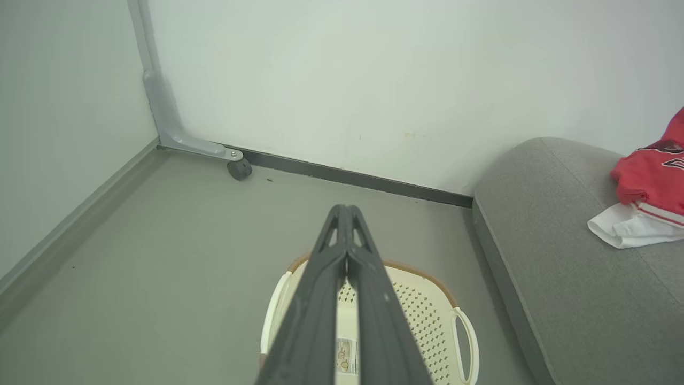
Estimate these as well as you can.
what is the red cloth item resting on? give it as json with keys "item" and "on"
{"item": "red cloth item", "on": "grey upholstered seat"}
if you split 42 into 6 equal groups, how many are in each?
there are 7 in each group.
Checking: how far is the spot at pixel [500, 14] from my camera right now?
approx. 51.0 centimetres
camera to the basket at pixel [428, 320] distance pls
approx. 49.5 centimetres
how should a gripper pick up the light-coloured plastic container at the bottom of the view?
grip it by a handle or the rim
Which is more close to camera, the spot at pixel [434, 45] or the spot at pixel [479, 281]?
the spot at pixel [434, 45]
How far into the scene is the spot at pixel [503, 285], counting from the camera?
approx. 60.7 centimetres
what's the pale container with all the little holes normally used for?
holding laundry or other household items
